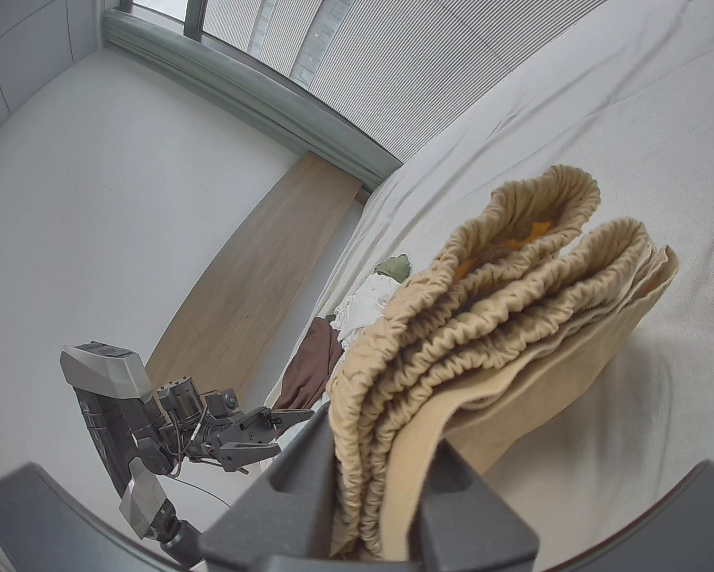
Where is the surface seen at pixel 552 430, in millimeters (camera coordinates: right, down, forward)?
(162, 124, 153)

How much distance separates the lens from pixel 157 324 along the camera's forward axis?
83.8 centimetres

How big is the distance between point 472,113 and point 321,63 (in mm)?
823

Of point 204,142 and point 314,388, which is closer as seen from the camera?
point 314,388

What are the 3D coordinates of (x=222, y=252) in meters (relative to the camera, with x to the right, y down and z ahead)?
(-0.589, -0.142, 0.992)

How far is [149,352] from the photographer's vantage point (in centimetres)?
79.3

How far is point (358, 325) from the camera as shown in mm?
484

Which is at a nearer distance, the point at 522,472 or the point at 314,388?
the point at 522,472

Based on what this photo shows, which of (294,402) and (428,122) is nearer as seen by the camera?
(294,402)

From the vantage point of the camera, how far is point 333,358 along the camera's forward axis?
0.530 meters

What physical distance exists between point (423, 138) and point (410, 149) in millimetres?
104

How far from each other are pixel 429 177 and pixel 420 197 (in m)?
0.096

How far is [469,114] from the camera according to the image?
74.7 cm

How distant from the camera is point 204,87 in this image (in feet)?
3.467

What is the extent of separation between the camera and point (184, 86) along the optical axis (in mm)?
1087

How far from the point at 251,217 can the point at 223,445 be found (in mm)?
1048

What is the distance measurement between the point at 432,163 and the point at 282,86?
36.49 inches

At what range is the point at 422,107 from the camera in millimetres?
979

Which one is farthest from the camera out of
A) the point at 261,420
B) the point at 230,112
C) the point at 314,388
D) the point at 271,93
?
the point at 230,112

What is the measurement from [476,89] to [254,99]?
1.130m

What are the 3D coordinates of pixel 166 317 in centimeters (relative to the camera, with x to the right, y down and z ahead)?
(-78.2, 13.4, 86.1)

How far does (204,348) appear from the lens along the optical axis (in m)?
0.867

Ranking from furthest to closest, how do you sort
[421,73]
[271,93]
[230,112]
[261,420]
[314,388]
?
[230,112]
[271,93]
[421,73]
[314,388]
[261,420]
